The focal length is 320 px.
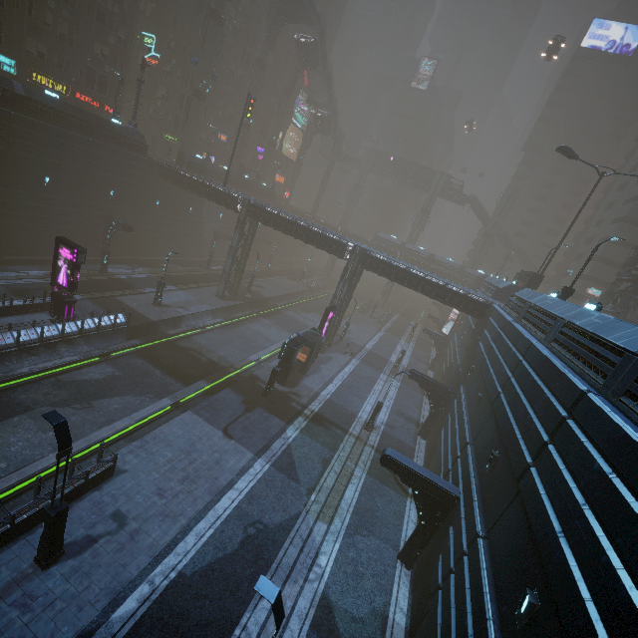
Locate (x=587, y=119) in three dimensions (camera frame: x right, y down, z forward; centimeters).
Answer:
(5785, -4304, 6869)

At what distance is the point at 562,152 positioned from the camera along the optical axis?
27781mm

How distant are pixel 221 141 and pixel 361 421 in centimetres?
5725

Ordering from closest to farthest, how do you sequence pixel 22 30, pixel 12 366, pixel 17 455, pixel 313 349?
pixel 17 455, pixel 12 366, pixel 313 349, pixel 22 30

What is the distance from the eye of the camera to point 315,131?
68.8 m

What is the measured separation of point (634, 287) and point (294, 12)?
56071 millimetres

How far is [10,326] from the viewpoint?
61.9 ft

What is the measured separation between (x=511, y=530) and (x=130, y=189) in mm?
43550

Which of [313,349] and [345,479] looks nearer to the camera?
[345,479]

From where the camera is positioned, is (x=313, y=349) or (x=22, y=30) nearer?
(x=313, y=349)

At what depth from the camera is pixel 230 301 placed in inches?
1529

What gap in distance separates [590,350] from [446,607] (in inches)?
392

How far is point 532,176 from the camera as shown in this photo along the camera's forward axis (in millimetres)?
73750

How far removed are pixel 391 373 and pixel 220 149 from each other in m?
52.0

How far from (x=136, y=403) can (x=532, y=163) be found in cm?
9104

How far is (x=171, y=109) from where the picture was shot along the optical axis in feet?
155

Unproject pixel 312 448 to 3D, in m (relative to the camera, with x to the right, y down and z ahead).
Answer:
(-0.42, 8.33, 20.58)

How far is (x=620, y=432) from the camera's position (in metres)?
7.12

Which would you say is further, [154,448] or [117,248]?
[117,248]

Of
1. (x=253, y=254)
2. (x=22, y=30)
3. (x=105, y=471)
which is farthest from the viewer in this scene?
(x=253, y=254)

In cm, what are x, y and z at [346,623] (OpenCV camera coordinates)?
(106, 1176, 1232)

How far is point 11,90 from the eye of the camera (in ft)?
81.1

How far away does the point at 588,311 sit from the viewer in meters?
13.7
